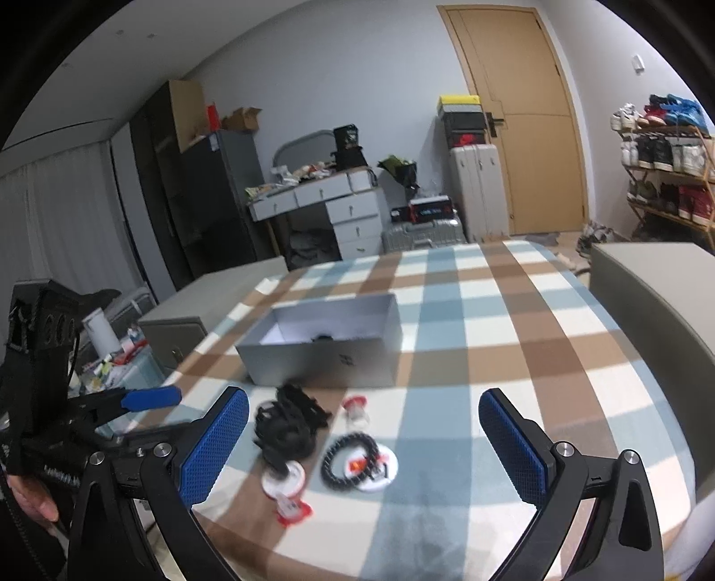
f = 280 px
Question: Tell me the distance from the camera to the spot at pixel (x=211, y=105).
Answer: About 1.68 m

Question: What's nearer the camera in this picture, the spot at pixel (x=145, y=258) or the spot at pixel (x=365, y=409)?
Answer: The spot at pixel (x=365, y=409)

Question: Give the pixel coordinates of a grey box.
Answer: (x=322, y=352)

